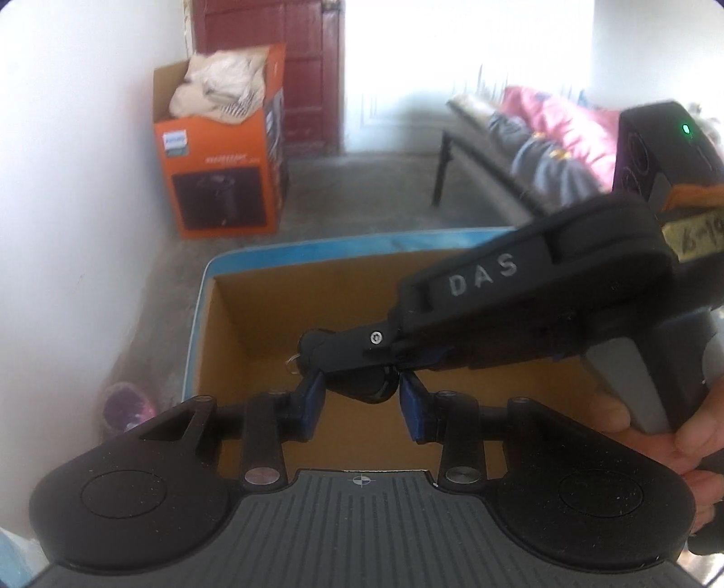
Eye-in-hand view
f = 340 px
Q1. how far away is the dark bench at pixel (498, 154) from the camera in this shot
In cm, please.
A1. ~81.2 centimetres

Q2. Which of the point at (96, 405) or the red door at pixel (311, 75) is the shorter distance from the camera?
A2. the point at (96, 405)

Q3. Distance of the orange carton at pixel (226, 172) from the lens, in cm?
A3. ~105.6 centimetres

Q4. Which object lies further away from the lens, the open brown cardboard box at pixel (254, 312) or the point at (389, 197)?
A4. the point at (389, 197)

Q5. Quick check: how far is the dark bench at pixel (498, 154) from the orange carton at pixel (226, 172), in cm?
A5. ~87.5 centimetres

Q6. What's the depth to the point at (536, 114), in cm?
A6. ~74.8 centimetres

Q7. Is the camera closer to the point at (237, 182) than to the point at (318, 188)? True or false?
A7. true

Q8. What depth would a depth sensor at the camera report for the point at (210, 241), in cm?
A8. ~123.9 centimetres

